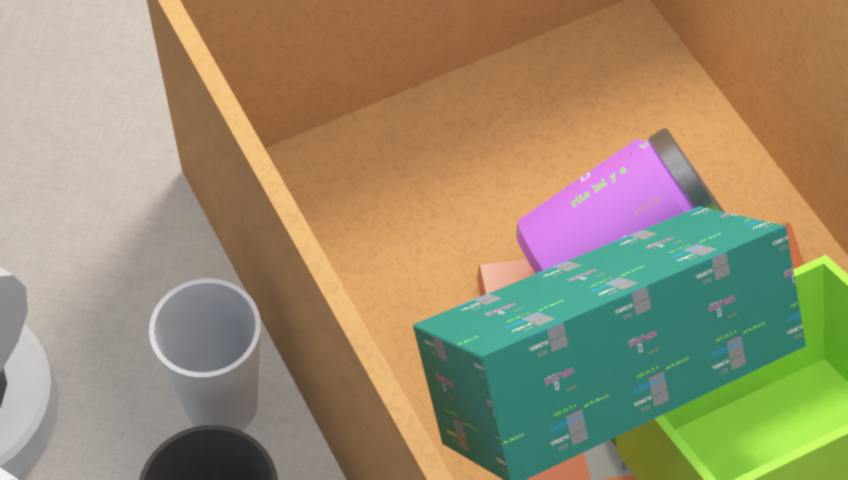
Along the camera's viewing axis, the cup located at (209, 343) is 951 mm out.
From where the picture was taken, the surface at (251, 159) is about 815 mm away.
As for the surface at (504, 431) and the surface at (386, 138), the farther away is the surface at (386, 138).
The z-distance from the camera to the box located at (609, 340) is 745 mm.
